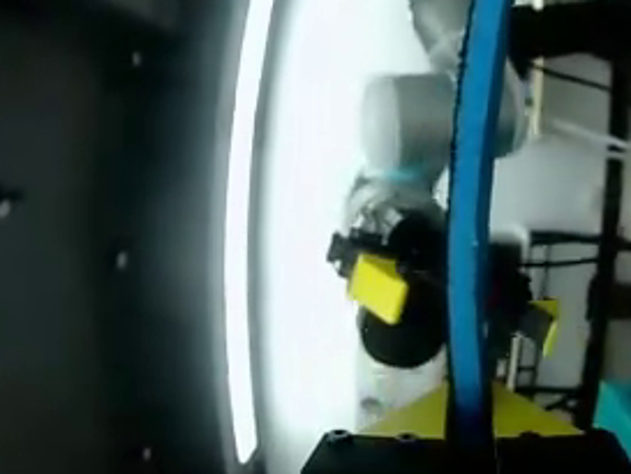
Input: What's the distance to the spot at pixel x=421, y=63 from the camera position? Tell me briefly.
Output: Close to 3.00 m.
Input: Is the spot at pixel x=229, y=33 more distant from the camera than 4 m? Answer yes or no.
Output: No
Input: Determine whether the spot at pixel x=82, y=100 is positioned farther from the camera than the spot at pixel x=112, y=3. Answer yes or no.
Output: Yes
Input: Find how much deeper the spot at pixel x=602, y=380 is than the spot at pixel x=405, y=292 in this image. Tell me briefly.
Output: Depth difference is 2.65 m.
